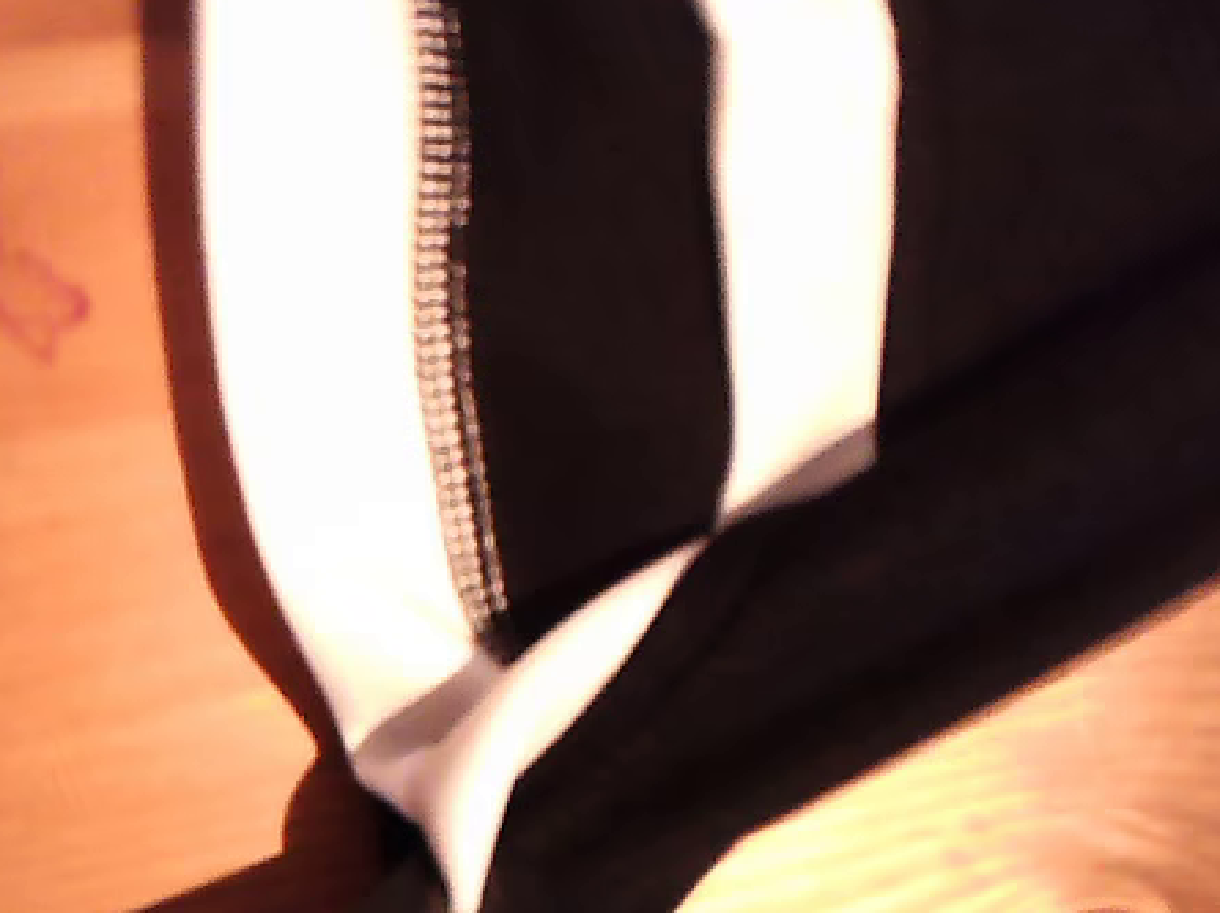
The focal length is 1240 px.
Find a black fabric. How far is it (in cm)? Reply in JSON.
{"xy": [588, 239], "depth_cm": 16.0}
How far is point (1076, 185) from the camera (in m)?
0.175
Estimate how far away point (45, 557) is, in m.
0.142
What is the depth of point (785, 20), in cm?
16.1
